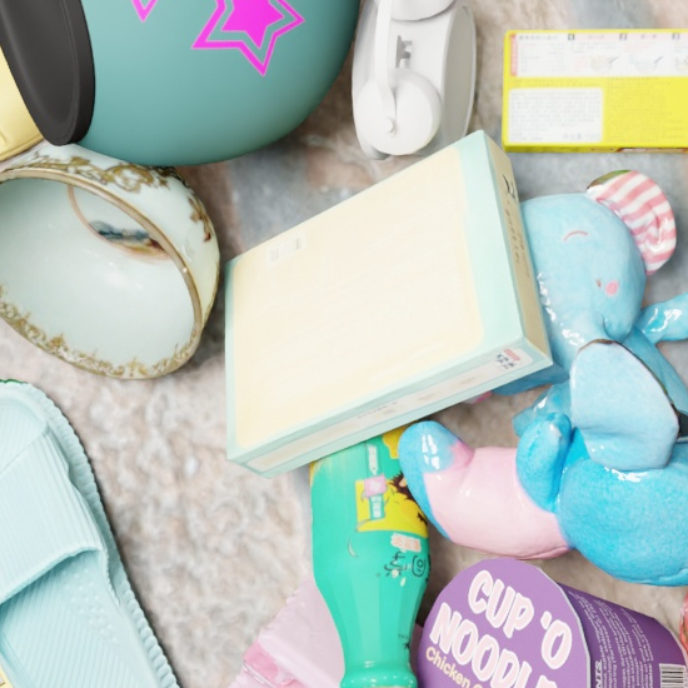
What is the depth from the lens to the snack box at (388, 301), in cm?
66.0
